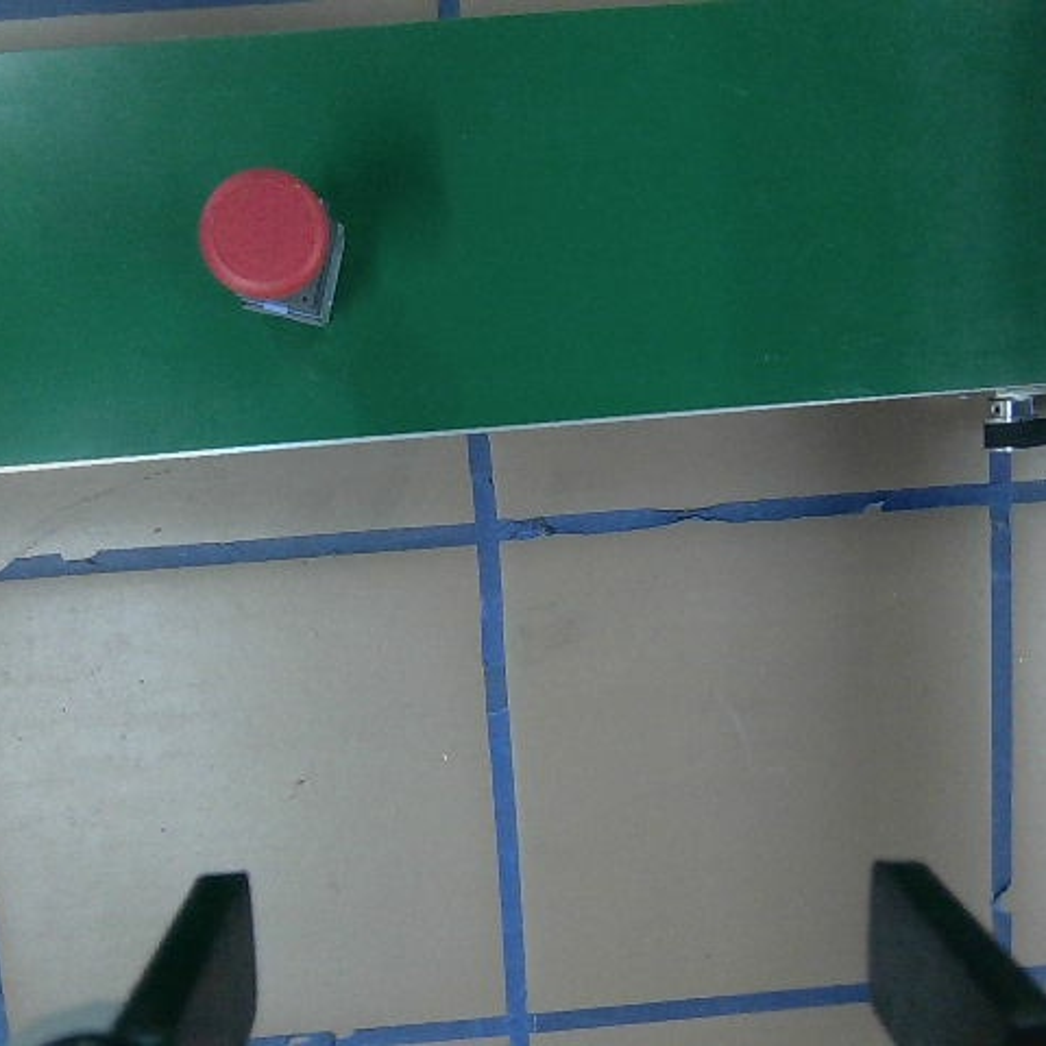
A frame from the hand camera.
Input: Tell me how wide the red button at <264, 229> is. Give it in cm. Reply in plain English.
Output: To grasp the red button at <264, 229>, the gripper must open about 3.9 cm.
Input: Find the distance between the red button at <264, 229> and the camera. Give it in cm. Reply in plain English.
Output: The red button at <264, 229> is at a depth of 31.2 cm.
